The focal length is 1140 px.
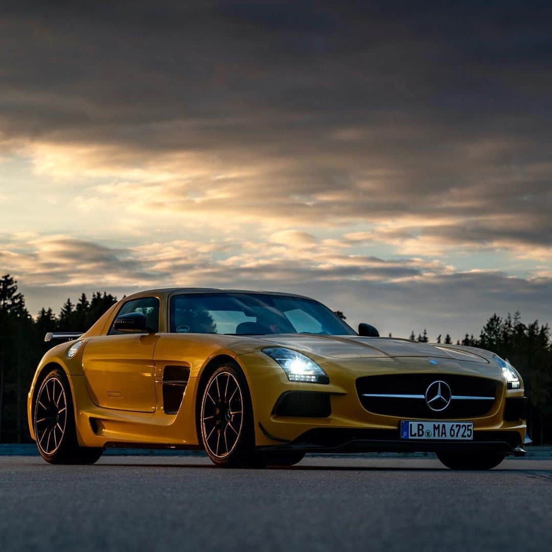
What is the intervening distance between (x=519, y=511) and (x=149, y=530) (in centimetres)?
175

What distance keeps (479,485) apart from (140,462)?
713 centimetres

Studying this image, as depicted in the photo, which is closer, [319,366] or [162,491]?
[162,491]

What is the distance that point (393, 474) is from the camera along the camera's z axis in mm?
8266

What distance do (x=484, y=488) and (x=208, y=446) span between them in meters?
2.98

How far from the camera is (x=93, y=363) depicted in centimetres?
1077

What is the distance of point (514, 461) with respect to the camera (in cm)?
1903

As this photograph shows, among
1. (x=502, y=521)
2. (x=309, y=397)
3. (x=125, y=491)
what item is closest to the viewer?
(x=502, y=521)

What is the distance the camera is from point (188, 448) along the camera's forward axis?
31.4 ft

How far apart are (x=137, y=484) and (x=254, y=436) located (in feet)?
6.97

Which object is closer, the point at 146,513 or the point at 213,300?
the point at 146,513

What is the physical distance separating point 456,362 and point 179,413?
93.2 inches

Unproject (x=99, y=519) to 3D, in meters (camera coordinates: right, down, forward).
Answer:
(-0.74, 1.02, 4.77)

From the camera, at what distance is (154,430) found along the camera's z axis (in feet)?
32.1

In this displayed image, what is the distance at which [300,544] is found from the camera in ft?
13.1

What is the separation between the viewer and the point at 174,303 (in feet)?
34.8

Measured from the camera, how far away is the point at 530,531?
4359 millimetres

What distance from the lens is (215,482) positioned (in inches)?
270

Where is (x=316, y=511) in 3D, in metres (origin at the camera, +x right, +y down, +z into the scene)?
(0.18, 1.05, 5.07)

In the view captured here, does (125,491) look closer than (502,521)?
No

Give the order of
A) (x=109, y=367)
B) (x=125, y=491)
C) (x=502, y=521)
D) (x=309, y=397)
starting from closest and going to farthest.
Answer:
(x=502, y=521) → (x=125, y=491) → (x=309, y=397) → (x=109, y=367)

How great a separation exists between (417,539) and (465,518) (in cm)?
82

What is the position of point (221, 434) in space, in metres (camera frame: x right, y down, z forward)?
(-0.43, 1.25, 8.98)
